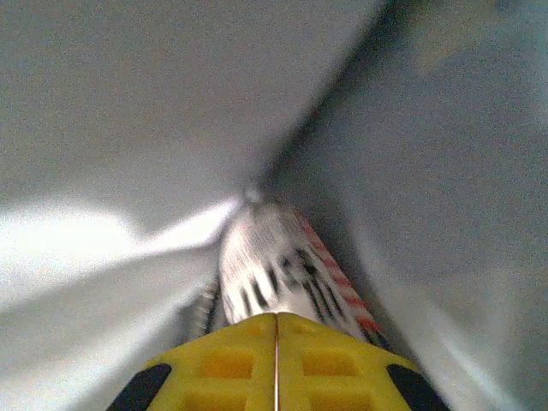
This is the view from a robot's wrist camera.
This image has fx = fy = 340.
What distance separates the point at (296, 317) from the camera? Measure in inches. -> About 3.4 in from the camera.
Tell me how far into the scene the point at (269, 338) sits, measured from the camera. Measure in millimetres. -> The depth is 75 mm.
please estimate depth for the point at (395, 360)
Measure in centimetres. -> About 6.6 cm.
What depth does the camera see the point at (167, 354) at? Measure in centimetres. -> Around 6.8 cm.
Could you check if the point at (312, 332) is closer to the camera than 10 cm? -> yes
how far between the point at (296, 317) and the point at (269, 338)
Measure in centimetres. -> About 1.3 cm, straight-line.
